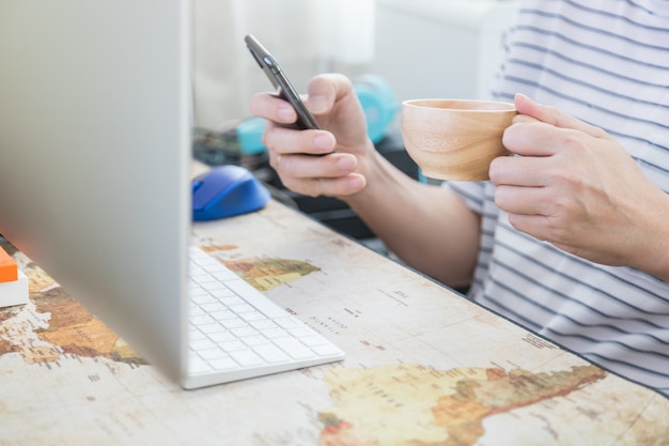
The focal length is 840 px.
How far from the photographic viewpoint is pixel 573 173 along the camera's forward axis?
0.72 meters

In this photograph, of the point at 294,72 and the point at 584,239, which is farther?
the point at 294,72

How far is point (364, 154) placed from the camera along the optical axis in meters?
1.09

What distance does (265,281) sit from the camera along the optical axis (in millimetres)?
833

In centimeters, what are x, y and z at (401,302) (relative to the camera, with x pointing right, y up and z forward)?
(6, -7, 78)

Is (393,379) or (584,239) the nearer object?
(393,379)

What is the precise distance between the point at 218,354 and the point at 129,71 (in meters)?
0.23

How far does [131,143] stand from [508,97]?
2.37ft

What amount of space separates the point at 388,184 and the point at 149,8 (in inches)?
26.1

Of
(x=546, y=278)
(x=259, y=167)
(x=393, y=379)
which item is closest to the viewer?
(x=393, y=379)

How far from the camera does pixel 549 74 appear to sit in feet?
3.58

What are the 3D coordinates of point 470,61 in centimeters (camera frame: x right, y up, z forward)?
(30, 35, 184)

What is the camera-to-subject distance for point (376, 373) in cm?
63

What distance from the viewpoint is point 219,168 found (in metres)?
1.10

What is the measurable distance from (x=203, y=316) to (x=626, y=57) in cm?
61

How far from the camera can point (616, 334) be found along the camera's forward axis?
3.11 ft

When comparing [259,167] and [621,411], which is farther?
[259,167]

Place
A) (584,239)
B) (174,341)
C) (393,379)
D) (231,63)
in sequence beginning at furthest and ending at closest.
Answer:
1. (231,63)
2. (584,239)
3. (393,379)
4. (174,341)

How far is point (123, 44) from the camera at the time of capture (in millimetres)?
509

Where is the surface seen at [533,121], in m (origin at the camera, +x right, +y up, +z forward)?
(0.17, 0.09, 0.72)

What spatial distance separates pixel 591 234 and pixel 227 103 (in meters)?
1.22

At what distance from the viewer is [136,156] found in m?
0.52

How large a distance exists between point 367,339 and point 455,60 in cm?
128
